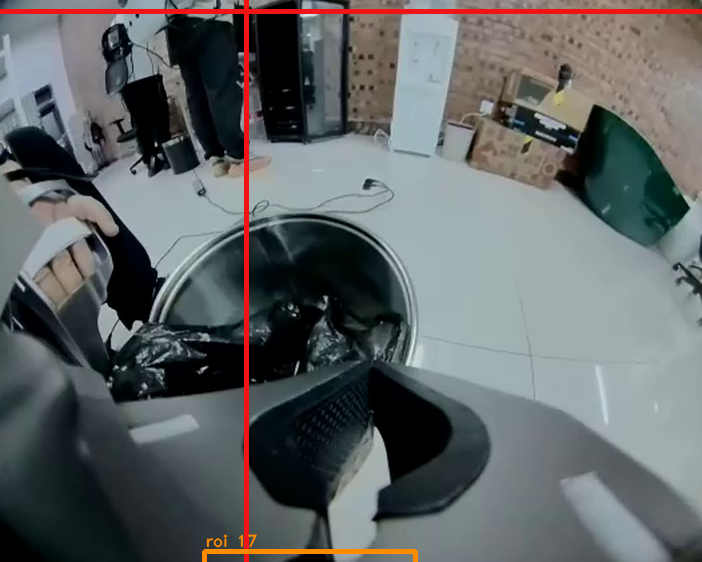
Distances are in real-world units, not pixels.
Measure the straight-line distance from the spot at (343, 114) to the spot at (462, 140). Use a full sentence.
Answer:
As the crow flies, the spot at (343, 114) to the spot at (462, 140) is 96.6cm.
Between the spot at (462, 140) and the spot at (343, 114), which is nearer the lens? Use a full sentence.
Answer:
Comparing how far the spot at (343, 114) and the spot at (462, 140) are from the camera, the nearer is the spot at (462, 140).
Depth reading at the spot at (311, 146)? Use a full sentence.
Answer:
The depth of the spot at (311, 146) is 128.8cm.
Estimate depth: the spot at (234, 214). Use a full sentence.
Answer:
Seen from the camera, the spot at (234, 214) lies at a depth of 77.4cm.
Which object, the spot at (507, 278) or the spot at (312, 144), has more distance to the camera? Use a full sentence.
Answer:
Looking at the spot at (507, 278) and the spot at (312, 144), the one further back is the spot at (312, 144).
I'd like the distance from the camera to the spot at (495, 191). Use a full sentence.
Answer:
From the lens, the spot at (495, 191) is about 86.7cm away.
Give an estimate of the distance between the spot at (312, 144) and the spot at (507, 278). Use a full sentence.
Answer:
Measured point to point, the spot at (312, 144) and the spot at (507, 278) are 150.6cm apart.
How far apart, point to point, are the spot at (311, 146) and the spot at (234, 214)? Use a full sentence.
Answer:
The actual distance between the spot at (311, 146) and the spot at (234, 214) is close to 89.4cm.
